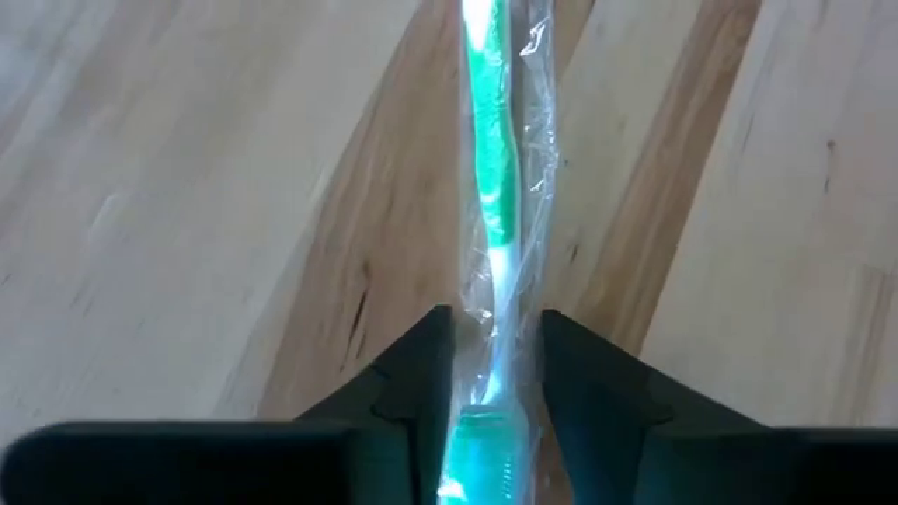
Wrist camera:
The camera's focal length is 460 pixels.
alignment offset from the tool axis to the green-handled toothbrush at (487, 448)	Left by 0.003 meters, down by 0.015 meters
